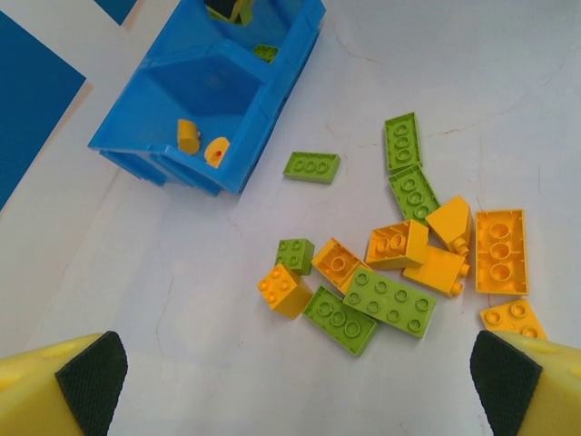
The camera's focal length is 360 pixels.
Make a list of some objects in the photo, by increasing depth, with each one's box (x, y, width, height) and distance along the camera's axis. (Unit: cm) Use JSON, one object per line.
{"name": "orange toy brick", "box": [480, 300, 67, 40], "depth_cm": 23.6}
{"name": "orange toy brick", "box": [476, 210, 53, 86], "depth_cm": 25.6}
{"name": "green toy brick", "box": [343, 267, 94, 71], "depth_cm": 26.6}
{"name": "orange toy brick", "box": [427, 196, 46, 60], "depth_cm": 27.0}
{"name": "orange toy brick", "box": [403, 245, 66, 52], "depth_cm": 27.2}
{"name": "orange toy brick", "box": [365, 220, 63, 50], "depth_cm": 27.9}
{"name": "green toy brick", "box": [304, 286, 74, 71], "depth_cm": 29.6}
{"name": "orange toy brick", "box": [258, 263, 54, 56], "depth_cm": 30.9}
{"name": "green toy brick", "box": [389, 164, 51, 61], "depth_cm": 32.0}
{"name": "orange toy brick", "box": [312, 238, 59, 56], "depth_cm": 32.0}
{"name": "green toy brick", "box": [275, 239, 40, 36], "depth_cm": 34.6}
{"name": "green toy brick", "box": [385, 113, 36, 61], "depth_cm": 34.8}
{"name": "green toy brick", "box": [283, 152, 57, 32], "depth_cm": 39.6}
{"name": "blue plastic bin", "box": [89, 0, 236, 195], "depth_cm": 46.7}
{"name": "orange toy brick", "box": [204, 137, 26, 31], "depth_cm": 46.9}
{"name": "green toy brick", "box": [253, 45, 26, 19], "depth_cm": 53.2}
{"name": "orange toy brick", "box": [177, 119, 24, 36], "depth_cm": 53.4}

